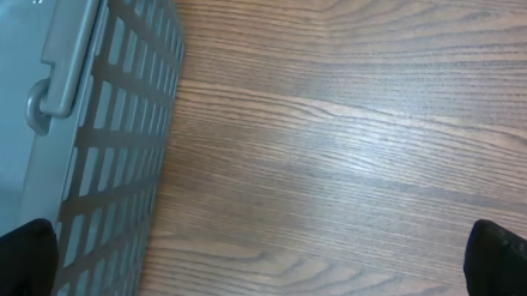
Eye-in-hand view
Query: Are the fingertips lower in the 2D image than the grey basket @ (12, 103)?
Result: Yes.
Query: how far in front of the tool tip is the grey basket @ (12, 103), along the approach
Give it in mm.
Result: 318 millimetres.
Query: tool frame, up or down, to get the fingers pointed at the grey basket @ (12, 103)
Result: Down.
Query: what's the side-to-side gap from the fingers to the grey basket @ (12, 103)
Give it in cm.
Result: Left by 27.2 centimetres.
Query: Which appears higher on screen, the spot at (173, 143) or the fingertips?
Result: The spot at (173, 143).
